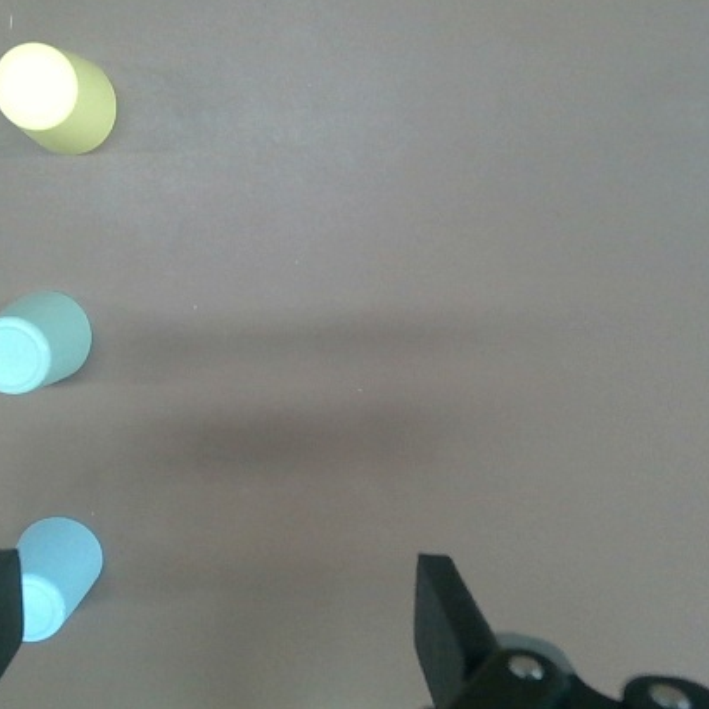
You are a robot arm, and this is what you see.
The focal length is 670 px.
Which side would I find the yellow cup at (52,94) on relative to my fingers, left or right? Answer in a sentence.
Compared with the jaws, the yellow cup at (52,94) is off to the left.
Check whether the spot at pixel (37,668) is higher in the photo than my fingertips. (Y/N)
N.
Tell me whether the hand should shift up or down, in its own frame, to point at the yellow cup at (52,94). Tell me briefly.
Move up.
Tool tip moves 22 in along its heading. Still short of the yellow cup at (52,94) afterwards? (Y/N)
N
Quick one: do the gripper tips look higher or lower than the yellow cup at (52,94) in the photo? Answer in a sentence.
In the photo, the gripper tips appear lower than the yellow cup at (52,94).
